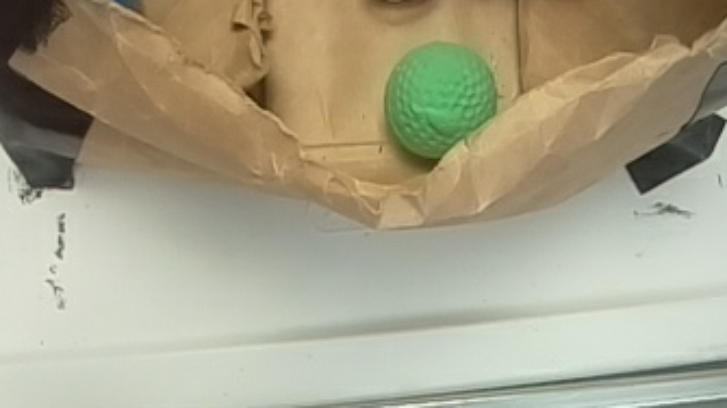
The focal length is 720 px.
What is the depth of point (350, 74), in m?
0.278
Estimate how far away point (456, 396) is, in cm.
28.4
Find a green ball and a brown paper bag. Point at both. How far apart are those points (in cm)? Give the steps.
Green ball: pixel (443, 96), depth ≈ 25.2 cm
Brown paper bag: pixel (259, 55), depth ≈ 27.1 cm
Difference in the image plane ≈ 7.0 cm
Depth difference = 27.1 - 25.2 = 1.9 cm
Straight-line distance = √(difference in the image plane² + depth difference²) = √(7.0² + 1.9²) = 7.3 cm
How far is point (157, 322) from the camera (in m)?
0.293
